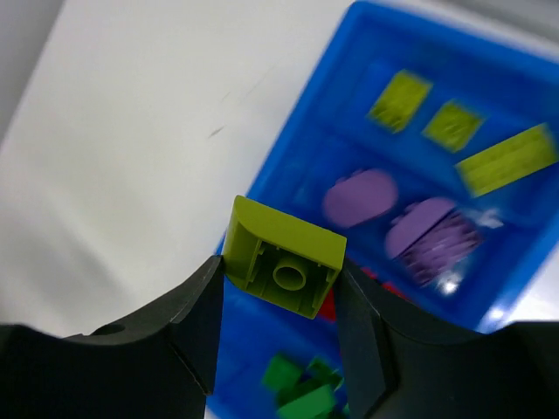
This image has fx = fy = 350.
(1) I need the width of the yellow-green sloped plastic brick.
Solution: 46 millimetres
